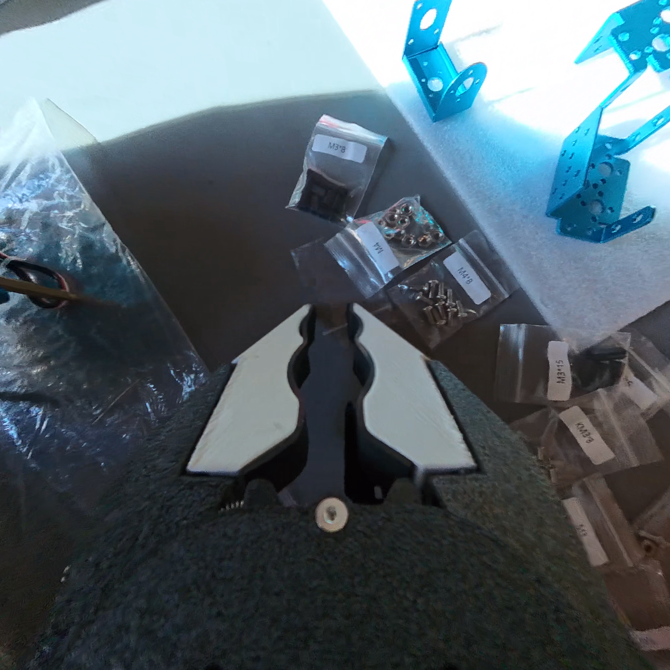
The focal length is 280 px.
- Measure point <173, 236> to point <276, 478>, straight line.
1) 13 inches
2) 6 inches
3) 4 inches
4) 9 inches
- 2
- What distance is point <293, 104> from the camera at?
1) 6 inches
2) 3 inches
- 1
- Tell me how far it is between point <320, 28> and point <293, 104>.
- 2 inches.
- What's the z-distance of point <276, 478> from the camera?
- 3 inches.
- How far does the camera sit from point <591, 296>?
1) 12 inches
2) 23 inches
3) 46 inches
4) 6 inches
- 4
